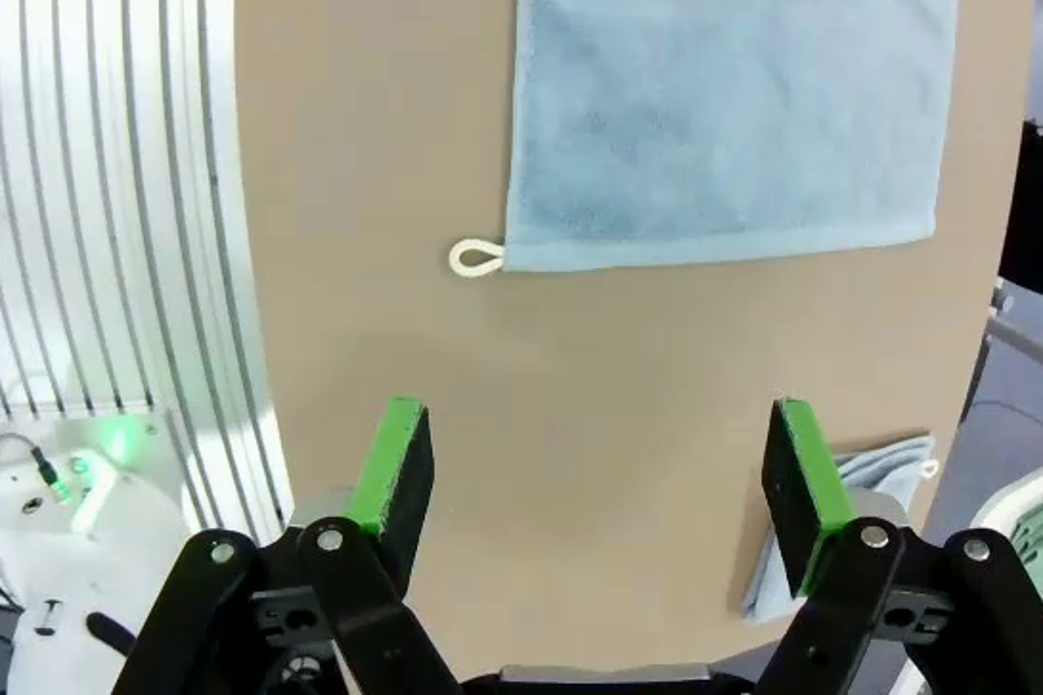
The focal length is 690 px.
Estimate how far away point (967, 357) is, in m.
0.578
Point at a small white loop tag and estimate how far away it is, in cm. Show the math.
Position in the image: (471, 246)
Endpoints: (448, 257), (502, 257)
Apparent size = 502 - 448 = 54 px
True size ≈ 3.1 cm
Depth = focal length · true size / apparent size = 690 · 3.1 / 54 = 39.6 cm
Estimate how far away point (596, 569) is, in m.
0.501
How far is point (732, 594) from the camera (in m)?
0.567
